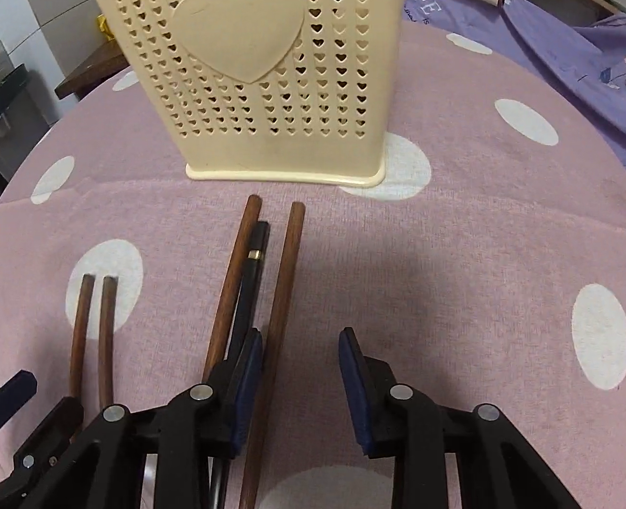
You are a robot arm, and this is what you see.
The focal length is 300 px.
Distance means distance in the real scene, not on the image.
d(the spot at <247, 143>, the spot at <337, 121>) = 53 mm
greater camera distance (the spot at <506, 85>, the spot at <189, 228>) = the spot at <506, 85>
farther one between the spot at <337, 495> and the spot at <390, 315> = the spot at <390, 315>
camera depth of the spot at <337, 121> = 135 mm
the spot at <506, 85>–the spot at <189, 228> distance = 348 mm
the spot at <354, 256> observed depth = 149 mm
